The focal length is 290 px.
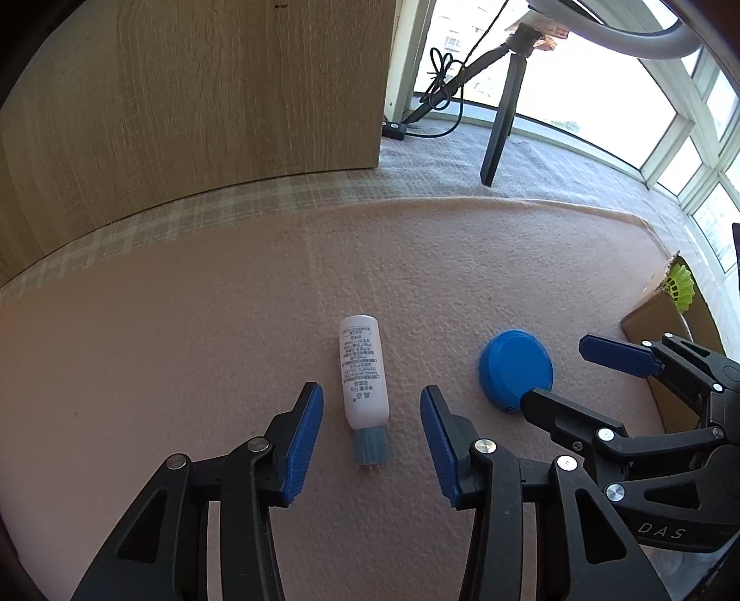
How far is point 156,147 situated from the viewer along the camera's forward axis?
14.6 cm

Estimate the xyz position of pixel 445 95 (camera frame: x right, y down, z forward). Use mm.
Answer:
(84, -254, 247)

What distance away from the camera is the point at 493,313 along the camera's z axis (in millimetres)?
176

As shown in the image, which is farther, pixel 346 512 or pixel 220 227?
pixel 220 227

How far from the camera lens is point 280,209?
19.7 centimetres

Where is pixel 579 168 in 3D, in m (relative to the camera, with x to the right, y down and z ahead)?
(0.375, -0.266, 0.361)

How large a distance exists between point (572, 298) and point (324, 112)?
25.3cm

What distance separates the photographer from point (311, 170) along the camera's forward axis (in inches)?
8.64

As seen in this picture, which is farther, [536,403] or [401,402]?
[401,402]

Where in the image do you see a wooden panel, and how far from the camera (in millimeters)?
[194,102], 134 millimeters

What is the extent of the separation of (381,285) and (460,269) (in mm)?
59

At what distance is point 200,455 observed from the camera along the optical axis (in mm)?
114

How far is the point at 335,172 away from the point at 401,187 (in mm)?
59

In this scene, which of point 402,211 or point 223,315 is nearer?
point 223,315

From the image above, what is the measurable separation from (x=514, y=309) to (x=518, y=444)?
9.2 centimetres

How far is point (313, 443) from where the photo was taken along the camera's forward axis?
0.318 ft

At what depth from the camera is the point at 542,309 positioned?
0.606 feet

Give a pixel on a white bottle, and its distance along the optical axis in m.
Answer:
[362, 370], 0.130 m

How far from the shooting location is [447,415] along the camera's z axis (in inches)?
3.59
